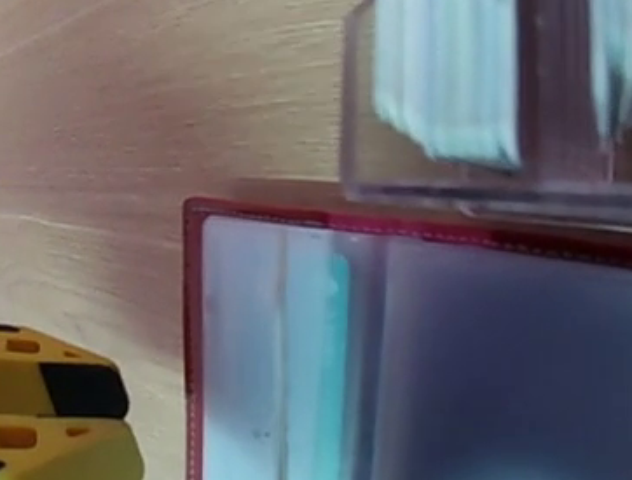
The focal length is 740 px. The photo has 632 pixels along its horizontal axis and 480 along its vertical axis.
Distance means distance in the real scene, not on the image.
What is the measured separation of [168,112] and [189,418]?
93mm

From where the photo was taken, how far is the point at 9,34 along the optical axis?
1.226 ft

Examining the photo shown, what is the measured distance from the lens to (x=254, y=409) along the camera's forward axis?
17.6 centimetres

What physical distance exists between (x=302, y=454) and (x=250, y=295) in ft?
0.13

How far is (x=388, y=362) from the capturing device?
14.0cm

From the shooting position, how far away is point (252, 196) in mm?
188

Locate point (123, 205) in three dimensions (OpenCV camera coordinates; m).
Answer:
(-0.067, -0.012, 0.250)

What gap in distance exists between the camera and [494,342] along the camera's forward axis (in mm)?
120

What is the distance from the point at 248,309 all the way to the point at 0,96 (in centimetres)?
28.3

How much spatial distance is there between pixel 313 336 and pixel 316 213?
2.7cm

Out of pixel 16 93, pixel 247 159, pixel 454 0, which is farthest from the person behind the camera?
pixel 16 93

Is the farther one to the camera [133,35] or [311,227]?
[133,35]

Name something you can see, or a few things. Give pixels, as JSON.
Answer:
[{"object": "clear rack", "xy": [599, 187]}]

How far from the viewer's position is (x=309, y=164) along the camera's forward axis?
0.559ft

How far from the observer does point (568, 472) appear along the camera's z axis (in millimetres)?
108

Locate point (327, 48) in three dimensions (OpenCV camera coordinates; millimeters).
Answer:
(3, -44, 165)

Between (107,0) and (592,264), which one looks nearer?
(592,264)

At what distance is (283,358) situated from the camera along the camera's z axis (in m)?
0.17
